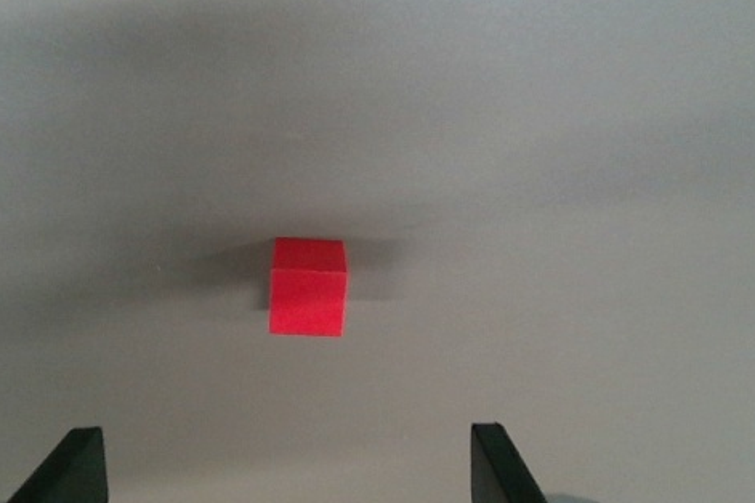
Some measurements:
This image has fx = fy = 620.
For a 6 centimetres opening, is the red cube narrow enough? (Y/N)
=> Y.
